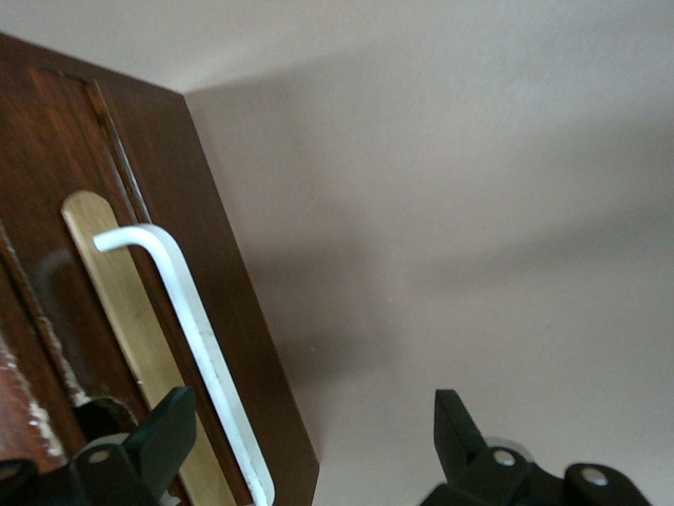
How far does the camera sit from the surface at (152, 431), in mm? Approximately 119 mm.
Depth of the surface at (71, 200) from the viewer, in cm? Approximately 17.4 cm.
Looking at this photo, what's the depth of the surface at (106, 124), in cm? Approximately 21.2 cm.
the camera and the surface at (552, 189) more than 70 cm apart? No.
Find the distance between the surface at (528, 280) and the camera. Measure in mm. Approximately 316 mm.
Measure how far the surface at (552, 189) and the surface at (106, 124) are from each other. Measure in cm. Approximately 29.2 cm.
